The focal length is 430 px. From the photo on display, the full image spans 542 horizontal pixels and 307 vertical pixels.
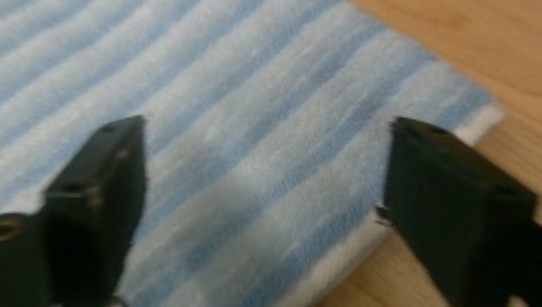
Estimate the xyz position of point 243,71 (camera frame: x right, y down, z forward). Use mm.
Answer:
(-11, -32, 162)

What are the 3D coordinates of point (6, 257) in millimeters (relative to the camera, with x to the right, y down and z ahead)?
(-37, 15, 56)

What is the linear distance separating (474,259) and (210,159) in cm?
9.1

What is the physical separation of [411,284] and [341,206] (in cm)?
3.0

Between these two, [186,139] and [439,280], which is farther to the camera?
[186,139]

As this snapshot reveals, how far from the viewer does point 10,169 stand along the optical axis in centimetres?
14.4

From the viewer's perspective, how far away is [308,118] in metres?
0.144

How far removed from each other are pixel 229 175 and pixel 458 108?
0.073 meters

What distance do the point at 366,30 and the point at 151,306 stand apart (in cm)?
12.1

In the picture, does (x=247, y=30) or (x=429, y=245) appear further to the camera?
(x=247, y=30)

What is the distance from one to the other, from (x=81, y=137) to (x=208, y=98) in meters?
0.049

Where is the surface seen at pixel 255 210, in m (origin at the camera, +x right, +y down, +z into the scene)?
(-0.005, 0.016, 0.124)

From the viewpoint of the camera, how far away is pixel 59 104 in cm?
15.7

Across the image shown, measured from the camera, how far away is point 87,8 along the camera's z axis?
0.178 m

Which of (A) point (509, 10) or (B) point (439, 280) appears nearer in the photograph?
(B) point (439, 280)

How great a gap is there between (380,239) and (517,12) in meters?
0.106

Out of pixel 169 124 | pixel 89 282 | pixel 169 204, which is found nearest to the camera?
pixel 89 282

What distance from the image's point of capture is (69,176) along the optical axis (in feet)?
0.226

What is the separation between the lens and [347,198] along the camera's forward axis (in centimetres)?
13.1

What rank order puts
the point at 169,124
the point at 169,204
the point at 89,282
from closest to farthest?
the point at 89,282 < the point at 169,204 < the point at 169,124

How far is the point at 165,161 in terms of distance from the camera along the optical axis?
146mm

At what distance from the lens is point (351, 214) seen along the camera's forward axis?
0.135m

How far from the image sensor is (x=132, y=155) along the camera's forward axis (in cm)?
8.3
